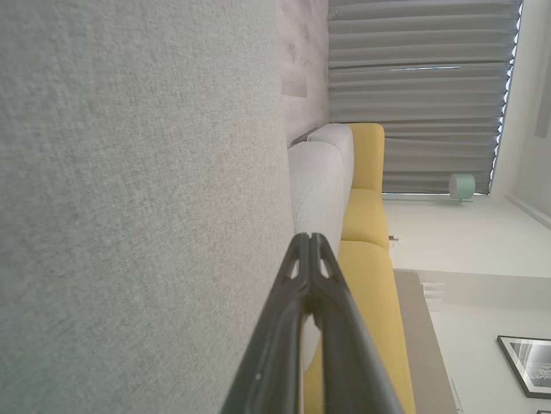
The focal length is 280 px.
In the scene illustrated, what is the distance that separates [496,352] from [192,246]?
6.618ft

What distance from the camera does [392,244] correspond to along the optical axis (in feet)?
7.479

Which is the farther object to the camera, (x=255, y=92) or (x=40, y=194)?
(x=255, y=92)

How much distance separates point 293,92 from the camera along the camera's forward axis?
183.8 cm

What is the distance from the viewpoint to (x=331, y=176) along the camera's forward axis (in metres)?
1.099

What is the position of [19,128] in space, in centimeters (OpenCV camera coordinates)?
(-8.2, -2.5, 9.7)

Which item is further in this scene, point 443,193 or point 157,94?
point 443,193

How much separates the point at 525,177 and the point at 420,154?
1.197 meters

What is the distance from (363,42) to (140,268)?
3705 mm

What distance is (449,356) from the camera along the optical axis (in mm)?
1463

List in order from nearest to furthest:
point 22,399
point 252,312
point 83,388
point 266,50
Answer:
point 22,399
point 83,388
point 252,312
point 266,50

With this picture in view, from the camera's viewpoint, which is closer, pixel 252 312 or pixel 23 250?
pixel 23 250

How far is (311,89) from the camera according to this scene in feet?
7.809

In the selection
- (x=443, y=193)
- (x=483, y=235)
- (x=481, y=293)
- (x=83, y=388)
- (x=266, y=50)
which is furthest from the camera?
(x=443, y=193)

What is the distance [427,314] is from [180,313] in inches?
65.59

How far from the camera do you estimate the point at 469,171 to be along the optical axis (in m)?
3.224

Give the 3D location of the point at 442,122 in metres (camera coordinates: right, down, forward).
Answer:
(1.980, -1.011, 3.144)

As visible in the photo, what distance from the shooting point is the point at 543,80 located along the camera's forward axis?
104.21 inches

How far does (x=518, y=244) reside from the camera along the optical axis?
2061 millimetres

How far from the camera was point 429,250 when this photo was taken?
210.8cm

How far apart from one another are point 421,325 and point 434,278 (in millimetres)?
583

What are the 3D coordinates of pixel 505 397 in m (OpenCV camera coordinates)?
(1.134, 0.944, 1.180)

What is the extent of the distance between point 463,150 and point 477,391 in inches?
111.05
